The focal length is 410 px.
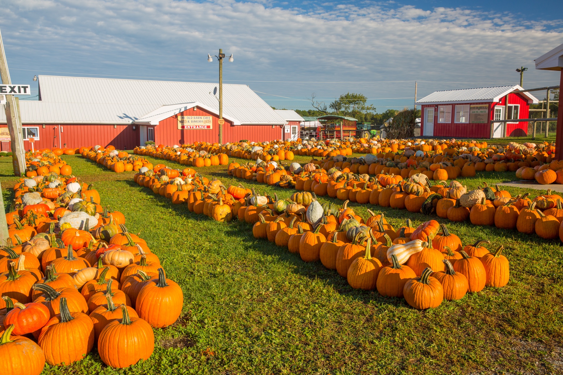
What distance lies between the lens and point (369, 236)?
15.7 ft

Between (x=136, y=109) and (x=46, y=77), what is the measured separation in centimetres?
924

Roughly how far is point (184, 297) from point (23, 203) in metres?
5.21

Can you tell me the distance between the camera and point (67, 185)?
906 centimetres

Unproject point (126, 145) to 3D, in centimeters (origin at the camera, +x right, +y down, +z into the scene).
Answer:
(-1243, -335, 3250)

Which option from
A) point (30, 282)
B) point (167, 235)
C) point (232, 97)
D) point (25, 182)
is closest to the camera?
point (30, 282)

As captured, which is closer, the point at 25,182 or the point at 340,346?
the point at 340,346

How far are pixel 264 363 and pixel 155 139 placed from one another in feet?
90.6

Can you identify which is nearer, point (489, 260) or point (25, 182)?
point (489, 260)

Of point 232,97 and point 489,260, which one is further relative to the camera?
point 232,97

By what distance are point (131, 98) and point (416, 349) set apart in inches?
1470

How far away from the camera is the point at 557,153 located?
10.8 metres

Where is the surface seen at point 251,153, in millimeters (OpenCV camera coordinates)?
(-1426, -1609, 19422)

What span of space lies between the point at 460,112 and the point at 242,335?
32404mm

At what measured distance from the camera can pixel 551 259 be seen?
500 centimetres

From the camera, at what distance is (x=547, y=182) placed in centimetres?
931

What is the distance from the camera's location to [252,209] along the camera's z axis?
7.21m

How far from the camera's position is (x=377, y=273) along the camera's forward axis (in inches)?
169

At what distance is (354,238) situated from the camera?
4859 mm

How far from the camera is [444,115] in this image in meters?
33.0

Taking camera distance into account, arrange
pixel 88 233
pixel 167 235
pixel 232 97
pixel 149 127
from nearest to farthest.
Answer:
1. pixel 88 233
2. pixel 167 235
3. pixel 149 127
4. pixel 232 97

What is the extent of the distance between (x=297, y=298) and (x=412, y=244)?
139cm

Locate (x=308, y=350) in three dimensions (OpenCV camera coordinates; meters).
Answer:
(0.22, 1.33, 3.29)
